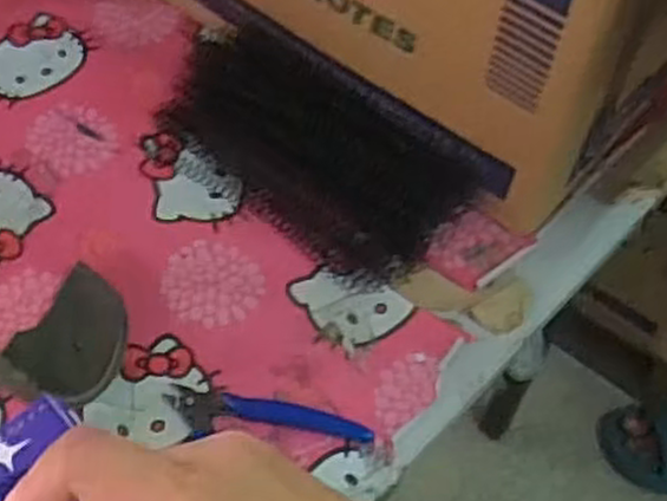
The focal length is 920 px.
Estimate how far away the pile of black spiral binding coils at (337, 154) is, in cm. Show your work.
Opposite edges: (195, 42), (456, 219)
Real size ≈ 21.4 cm
Size in the image = √((456 - 195)² + (219 - 42)²) = 315 px
Depth = focal length · real size / size in the image = 920 · 21.4 / 315 = 62.5 cm
